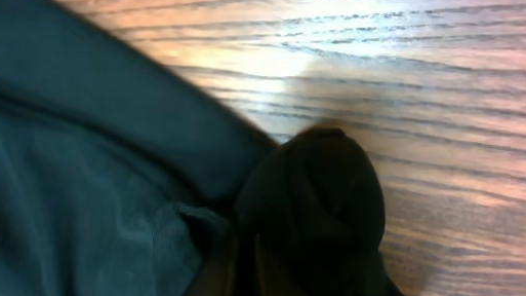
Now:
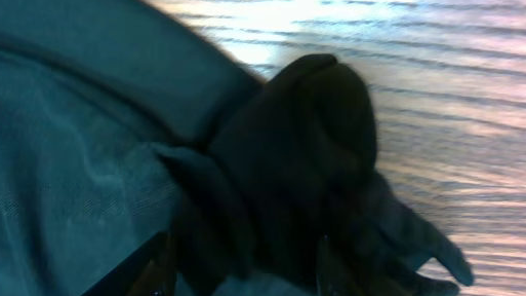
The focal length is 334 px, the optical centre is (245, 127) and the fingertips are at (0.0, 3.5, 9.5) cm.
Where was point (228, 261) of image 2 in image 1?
out of view
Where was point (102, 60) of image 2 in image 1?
[139, 126]
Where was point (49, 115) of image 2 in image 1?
[87, 175]
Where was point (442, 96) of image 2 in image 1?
[448, 168]
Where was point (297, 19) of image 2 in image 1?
[314, 95]
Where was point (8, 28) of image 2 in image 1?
[58, 96]
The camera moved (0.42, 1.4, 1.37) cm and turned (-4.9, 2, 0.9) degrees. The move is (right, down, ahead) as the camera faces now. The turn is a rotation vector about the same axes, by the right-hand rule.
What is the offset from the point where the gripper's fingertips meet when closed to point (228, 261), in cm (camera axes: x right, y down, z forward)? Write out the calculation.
Match in image 1: out of view, so can't triangulate
Depth by eye ≈ 11.0 cm
Right of the camera = (x - centre x) × depth / focal length = (228 - 245) × 11.0 / 334 = -0.6 cm
Down from the camera = (y - centre y) × depth / focal length = (261 - 127) × 11.0 / 334 = 4.4 cm
From the fingertips = (right, down, depth) - fingertips = (-0.6, 4.4, 11.0) - (0.0, 3.5, 9.5) = (-0.6, 0.9, 1.5) cm
Between the fingers? maybe
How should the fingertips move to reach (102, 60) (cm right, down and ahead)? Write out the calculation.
Match in image 1: (139, 126)
Lens distortion: small
Corrected for the turn = (139, 126) rotated by (4.9, -2, -0.9) degrees = (125, 99)
Disparity in y = 99 - 60 = 39 px
Pixels from centre = 99 - 127 = -28 px
Depth = (focal length × move down - pixels from centre × move ahead) / disparity = (334 × 1.4 - (-28) × 1.37) / 39 = (467.6 - (-38.36)) / 39 = 505.96 / 39 = 13.0 cm
Right of the camera = (x - centre x) × depth / focal length = (102 - 245) × 13.0 / 334 = -5.6 cm
Down from the camera = (y - centre y) × depth / focal length = (60 - 127) × 13.0 / 334 = -2.6 cm
From the fingertips = (right, down, depth) - fingertips = (-5.6, -2.6, 13.0) - (0.0, 3.5, 9.5) = (-5.6, -6.1, 3.5) cm
Between the fingers? no
